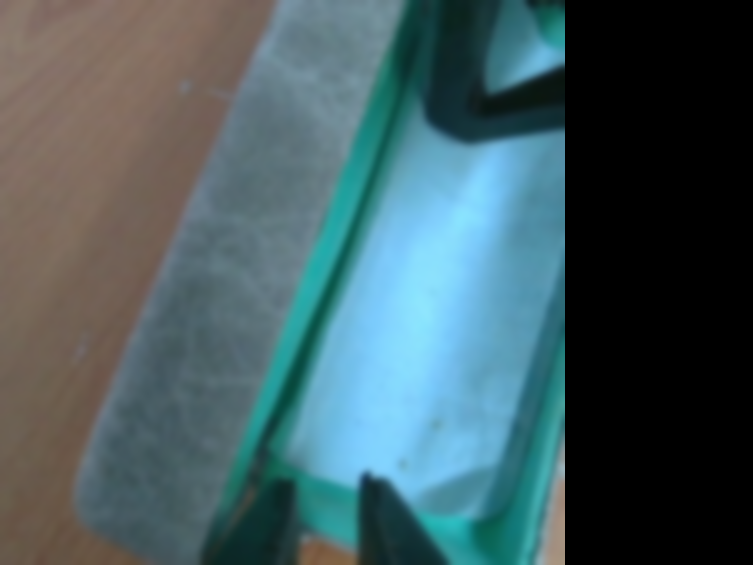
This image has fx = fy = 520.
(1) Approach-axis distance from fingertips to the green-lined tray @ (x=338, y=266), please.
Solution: Roughly 6.1 cm.
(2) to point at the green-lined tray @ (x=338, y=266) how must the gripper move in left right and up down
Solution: Right by 0.3 cm, up by 2.6 cm.
